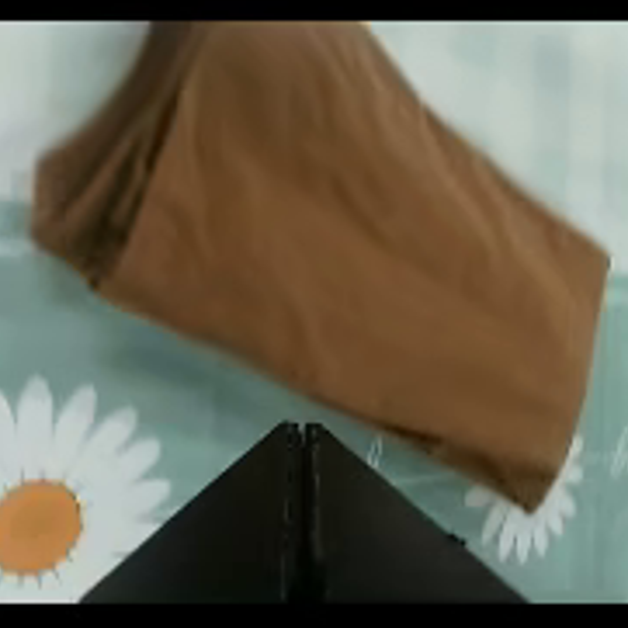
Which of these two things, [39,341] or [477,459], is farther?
[477,459]

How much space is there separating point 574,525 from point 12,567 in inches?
14.56

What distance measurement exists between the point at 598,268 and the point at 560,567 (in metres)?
0.20

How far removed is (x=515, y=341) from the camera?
1.662 ft

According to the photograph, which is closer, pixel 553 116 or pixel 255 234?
pixel 255 234

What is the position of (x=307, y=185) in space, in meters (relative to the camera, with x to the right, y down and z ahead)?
(-0.003, -0.063, 0.412)

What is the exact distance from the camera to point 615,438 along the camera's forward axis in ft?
1.90

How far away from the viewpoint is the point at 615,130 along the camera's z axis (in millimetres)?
582

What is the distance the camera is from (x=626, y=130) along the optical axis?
23.21 inches

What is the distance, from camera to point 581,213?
1.825 ft

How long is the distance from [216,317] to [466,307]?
0.17 metres

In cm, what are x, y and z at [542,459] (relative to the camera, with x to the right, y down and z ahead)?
(14.2, 9.1, 51.7)

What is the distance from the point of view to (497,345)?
0.50 metres

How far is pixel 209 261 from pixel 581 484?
1.036 feet

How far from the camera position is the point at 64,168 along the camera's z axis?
0.34 m

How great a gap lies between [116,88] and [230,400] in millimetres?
146

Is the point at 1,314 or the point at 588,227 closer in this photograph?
the point at 1,314

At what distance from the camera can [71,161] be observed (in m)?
0.34

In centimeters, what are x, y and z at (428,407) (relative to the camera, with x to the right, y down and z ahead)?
(6.3, 5.2, 45.9)

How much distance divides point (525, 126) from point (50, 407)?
0.34 m

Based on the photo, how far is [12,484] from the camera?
319 millimetres
